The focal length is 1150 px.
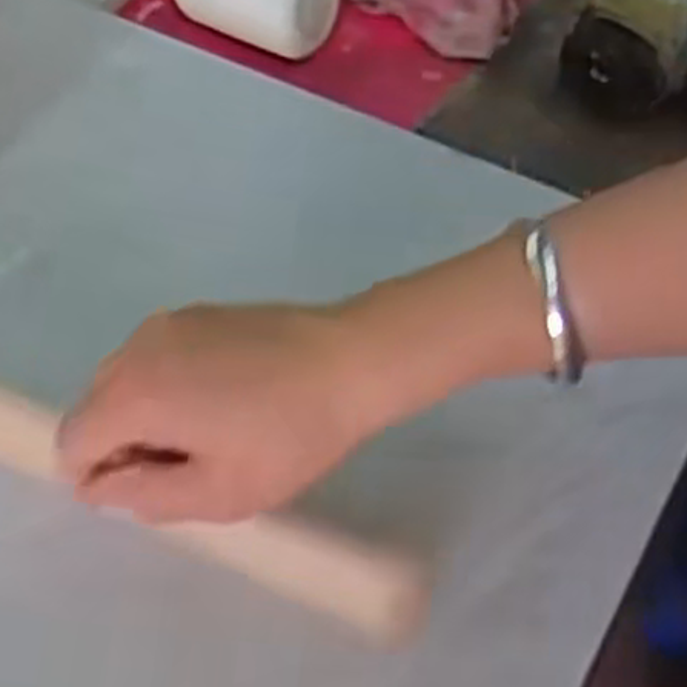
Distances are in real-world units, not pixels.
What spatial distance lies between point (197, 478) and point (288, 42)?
366 mm

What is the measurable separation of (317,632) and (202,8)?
412 mm

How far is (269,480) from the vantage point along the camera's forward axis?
0.413m

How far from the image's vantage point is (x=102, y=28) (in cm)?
70.8

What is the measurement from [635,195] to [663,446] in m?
0.149

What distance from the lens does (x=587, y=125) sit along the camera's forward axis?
661 mm

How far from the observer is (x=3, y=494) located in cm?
51.7

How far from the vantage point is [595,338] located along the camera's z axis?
0.418 metres

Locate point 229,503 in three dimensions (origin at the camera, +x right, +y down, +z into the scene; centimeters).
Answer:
(-4.1, 5.6, 42.1)

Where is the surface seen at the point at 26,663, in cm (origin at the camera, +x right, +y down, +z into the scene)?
(-12.6, 12.6, 47.6)

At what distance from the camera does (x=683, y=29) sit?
0.628 meters

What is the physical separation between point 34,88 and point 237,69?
124 millimetres

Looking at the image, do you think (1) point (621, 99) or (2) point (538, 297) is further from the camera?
(1) point (621, 99)

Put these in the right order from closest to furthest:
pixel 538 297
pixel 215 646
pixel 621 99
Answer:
pixel 538 297
pixel 215 646
pixel 621 99

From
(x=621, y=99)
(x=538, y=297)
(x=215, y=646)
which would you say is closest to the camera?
(x=538, y=297)

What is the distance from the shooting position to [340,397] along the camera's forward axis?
16.04 inches

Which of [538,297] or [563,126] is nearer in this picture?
[538,297]

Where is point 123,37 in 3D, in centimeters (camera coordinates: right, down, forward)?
(-13.7, -19.1, 70.4)

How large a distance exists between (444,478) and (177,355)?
0.159 meters

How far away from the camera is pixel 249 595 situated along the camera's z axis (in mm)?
491

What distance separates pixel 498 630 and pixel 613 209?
181 mm

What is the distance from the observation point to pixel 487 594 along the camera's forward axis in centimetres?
48.9
